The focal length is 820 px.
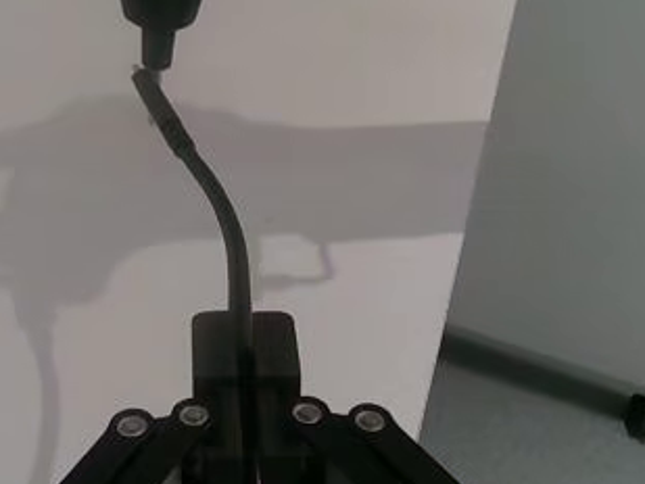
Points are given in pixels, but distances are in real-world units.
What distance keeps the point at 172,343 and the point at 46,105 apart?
0.451ft

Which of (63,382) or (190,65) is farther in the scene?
(190,65)

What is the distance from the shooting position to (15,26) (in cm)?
38.8

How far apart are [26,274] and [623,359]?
3.211 feet

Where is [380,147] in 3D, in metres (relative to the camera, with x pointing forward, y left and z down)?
(0.364, -0.024, -0.041)

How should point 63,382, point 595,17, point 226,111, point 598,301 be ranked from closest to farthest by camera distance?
1. point 63,382
2. point 226,111
3. point 595,17
4. point 598,301

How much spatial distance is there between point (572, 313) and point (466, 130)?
76.7 centimetres

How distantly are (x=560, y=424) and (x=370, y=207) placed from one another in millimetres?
959

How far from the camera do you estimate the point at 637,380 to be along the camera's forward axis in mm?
1152

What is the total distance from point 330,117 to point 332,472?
25.0 centimetres

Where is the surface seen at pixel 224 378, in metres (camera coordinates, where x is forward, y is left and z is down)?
(0.156, 0.019, 0.026)

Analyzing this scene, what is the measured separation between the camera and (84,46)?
15.15 inches

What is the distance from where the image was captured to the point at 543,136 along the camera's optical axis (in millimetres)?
898

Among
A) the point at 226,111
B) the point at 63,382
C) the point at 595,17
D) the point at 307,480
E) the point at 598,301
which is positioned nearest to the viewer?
the point at 307,480

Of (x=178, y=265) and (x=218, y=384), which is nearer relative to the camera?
(x=218, y=384)

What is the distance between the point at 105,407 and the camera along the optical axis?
26.9 centimetres

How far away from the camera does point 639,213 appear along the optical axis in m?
0.943

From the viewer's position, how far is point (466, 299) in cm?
115.1

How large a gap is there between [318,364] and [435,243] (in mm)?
75

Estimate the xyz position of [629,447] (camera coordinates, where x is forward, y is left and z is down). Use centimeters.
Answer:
(120.0, -42.2, 28.6)

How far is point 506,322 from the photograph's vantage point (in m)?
1.164

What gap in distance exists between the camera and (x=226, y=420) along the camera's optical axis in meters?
0.149

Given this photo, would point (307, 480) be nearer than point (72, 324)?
Yes
